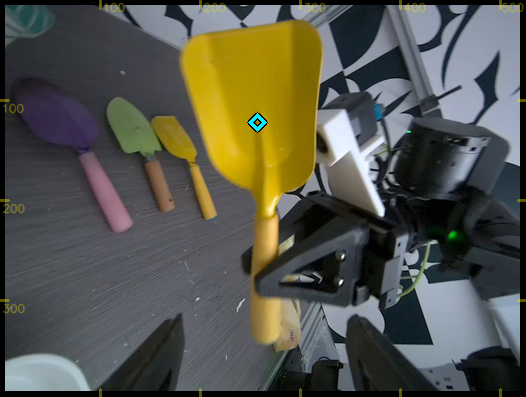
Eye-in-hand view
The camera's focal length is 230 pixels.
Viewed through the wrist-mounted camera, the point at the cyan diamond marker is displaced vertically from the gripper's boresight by 68 mm up.
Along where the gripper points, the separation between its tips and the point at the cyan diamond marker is 76 mm.
